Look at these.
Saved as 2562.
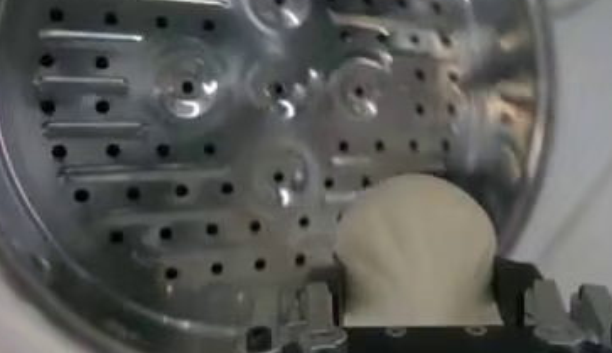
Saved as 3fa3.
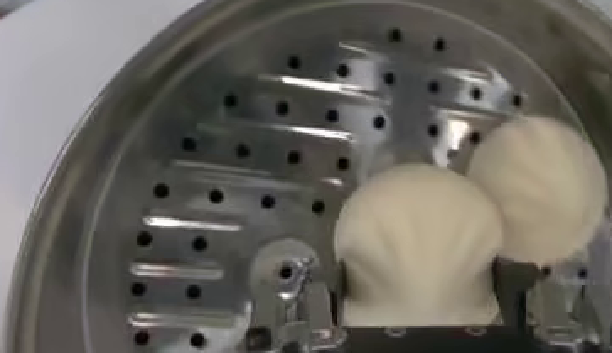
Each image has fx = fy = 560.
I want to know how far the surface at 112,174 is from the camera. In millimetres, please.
262
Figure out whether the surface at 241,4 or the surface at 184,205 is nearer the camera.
surface at 241,4
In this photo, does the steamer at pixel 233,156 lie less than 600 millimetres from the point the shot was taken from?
yes
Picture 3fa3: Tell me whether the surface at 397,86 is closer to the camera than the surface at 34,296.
no
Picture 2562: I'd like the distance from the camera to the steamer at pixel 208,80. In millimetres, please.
320
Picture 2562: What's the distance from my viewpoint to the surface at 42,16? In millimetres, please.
293
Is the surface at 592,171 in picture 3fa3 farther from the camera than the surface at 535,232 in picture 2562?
no
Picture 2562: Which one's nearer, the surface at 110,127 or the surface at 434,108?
surface at 110,127
